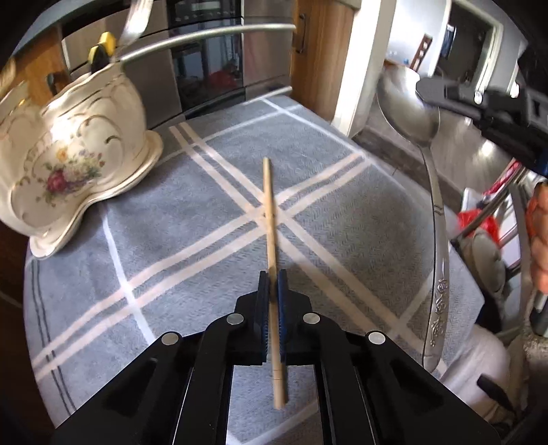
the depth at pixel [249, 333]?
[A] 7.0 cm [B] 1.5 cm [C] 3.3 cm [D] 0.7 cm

A

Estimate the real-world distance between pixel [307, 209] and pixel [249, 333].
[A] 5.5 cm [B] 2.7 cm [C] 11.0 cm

C

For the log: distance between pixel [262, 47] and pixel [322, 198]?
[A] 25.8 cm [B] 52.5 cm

B

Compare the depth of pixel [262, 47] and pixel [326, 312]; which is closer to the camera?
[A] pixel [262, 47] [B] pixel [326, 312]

B

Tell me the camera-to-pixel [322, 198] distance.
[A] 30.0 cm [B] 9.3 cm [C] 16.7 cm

C

